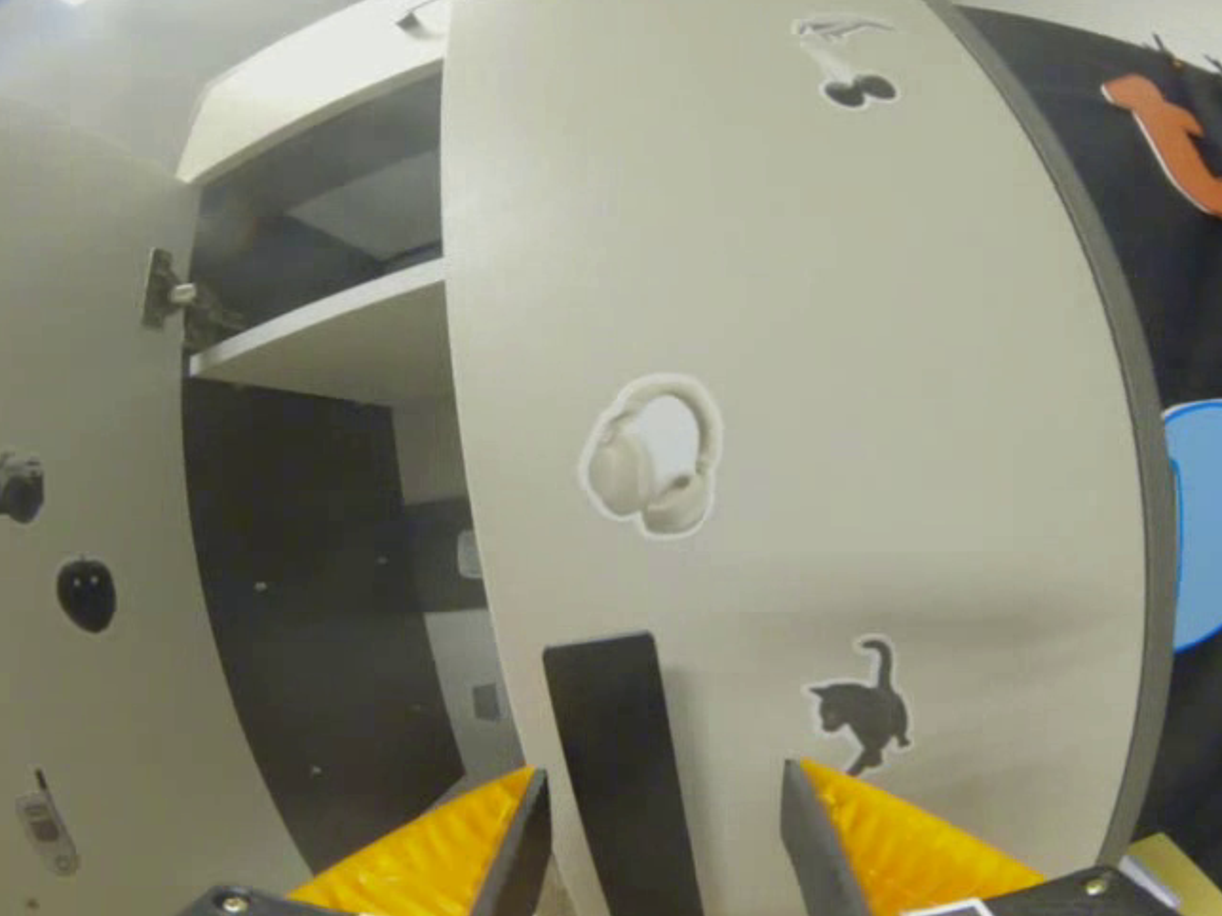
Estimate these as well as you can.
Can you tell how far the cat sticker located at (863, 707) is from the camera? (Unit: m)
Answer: 0.196 metres
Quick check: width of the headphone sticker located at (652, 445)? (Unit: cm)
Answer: 4.3 centimetres
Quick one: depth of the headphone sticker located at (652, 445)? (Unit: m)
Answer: 0.197 metres
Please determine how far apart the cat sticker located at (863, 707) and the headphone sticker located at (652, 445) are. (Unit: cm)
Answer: 12.6 centimetres
